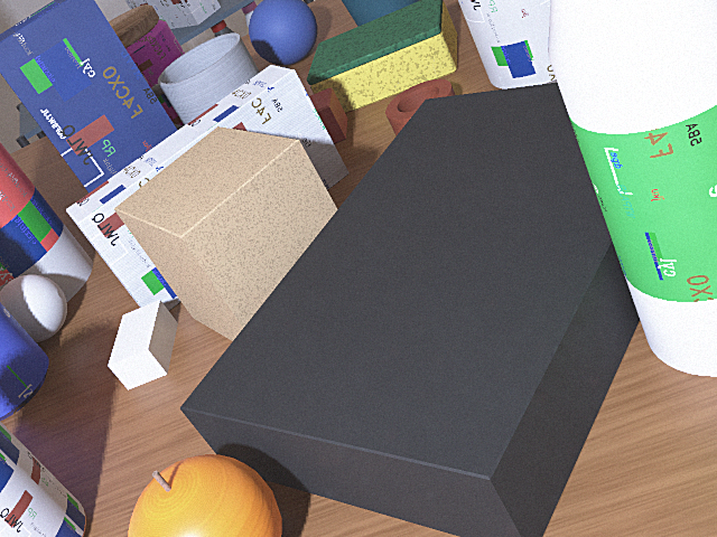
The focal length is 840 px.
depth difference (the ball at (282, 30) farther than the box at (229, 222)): 35.2 cm.
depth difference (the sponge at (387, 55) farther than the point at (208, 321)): 14.0 cm.
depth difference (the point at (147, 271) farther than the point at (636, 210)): 24.6 cm.
